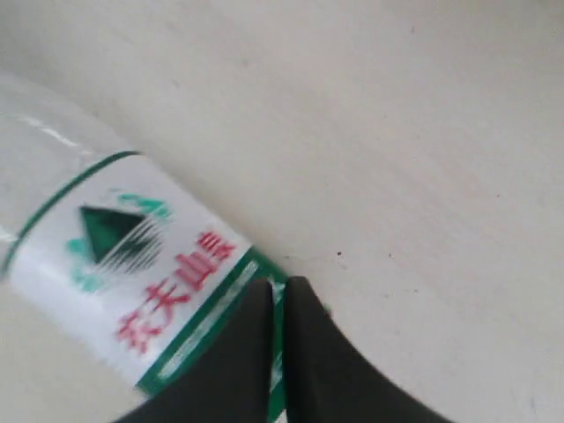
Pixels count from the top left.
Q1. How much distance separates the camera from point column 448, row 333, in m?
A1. about 0.181 meters

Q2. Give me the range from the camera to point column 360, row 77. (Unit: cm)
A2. about 18.2 centimeters

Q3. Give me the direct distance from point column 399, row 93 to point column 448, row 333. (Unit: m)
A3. about 0.101 meters

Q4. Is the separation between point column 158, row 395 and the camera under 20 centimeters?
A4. yes

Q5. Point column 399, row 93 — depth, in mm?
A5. about 180 millimeters

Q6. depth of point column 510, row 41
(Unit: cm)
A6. about 17.5 centimeters

